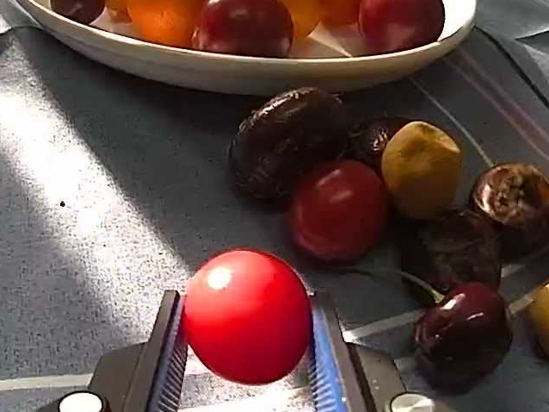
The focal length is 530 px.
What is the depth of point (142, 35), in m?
0.223
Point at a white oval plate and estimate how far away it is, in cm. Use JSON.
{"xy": [239, 76], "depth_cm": 18.4}
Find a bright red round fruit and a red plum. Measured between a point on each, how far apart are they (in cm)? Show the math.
Bright red round fruit: pixel (247, 318), depth: about 10.6 cm
Red plum: pixel (336, 210), depth: about 15.3 cm
Difference in the image plane: about 3.2 cm
Depth difference = 15.3 - 10.6 = 4.7 cm
Total distance = sqrt(difference in the image plane^2 + depth difference^2) = sqrt(3.2^2 + 4.7^2) = 5.7 cm
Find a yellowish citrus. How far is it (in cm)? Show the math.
Location: (420, 168)
Edge pixels: (408, 217), (431, 125)
Span in the image = sqrt((431 - 408)^2 + (217 - 125)^2) = 95 px
Actual span: about 2.9 cm
Distance = focal length * actual span / span in the image = 530 * 2.9 / 95 = 16.2 cm
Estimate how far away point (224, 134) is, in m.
0.205
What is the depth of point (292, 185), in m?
0.165
